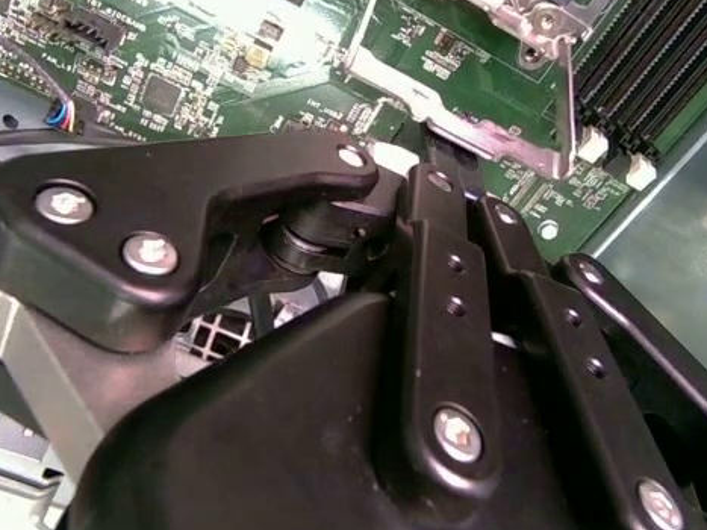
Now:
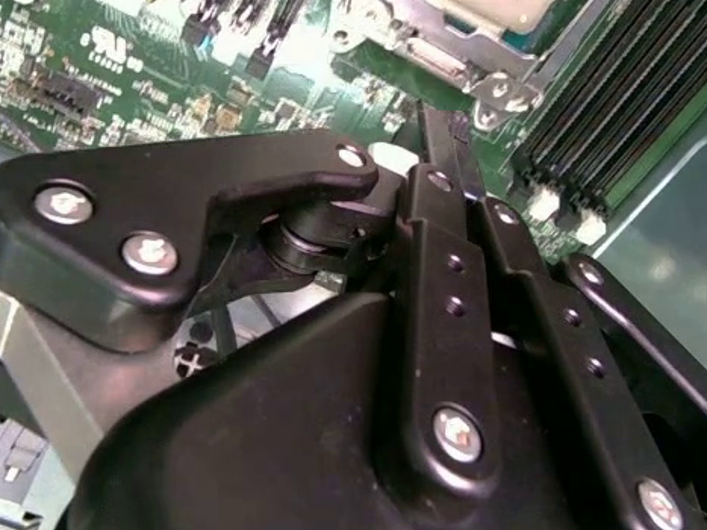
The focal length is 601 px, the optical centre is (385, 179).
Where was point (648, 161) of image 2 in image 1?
[700, 103]
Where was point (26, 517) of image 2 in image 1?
[46, 474]
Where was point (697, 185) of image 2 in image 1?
out of view
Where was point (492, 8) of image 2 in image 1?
out of view
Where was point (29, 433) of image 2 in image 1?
hidden
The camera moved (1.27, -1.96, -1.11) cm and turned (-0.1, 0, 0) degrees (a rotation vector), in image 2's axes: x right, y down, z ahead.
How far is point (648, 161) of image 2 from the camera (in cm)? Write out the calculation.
In image 1: (700, 103)
Lens distortion: small
With the camera's turn undone = (700, 103) rotated by (0.1, 0, 0) degrees = (700, 102)
Parallax in y = 102 - 161 = -59 px
Pixels from centre = 102 - 179 = -77 px
Depth = (focal length * move down - pixels from centre * move ahead) / parallax = (601 * (-1.96) - (-77) * (-1.11)) / (-59) = (-1177.96 - 85.47) / (-59) = -1263.43 / (-59) = 21.4 cm
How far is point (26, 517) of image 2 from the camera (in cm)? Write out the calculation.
In image 1: (46, 474)
Lens distortion: small
With the camera's turn undone = (46, 474) rotated by (0.1, 0, 0) degrees = (46, 473)
Parallax in y = 473 - 517 = -44 px
Pixels from centre = 473 - 179 = 294 px
Depth = (focal length * move down - pixels from centre * move ahead) / parallax = (601 * (-1.96) - 294 * (-1.11)) / (-44) = (-1177.96 - (-326.34)) / (-44) = -851.62 / (-44) = 19.4 cm
